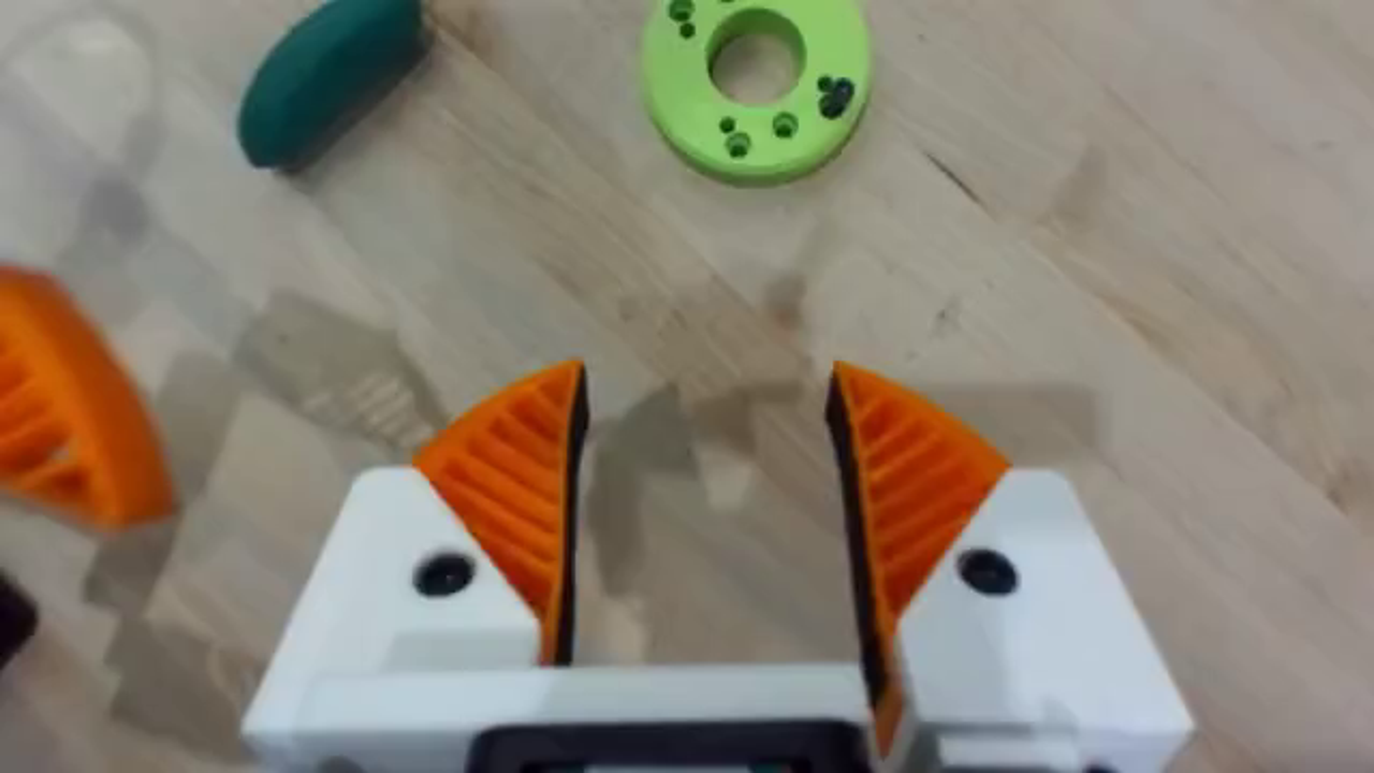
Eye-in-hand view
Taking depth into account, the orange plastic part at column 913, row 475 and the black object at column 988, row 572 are 2.5 cm apart.
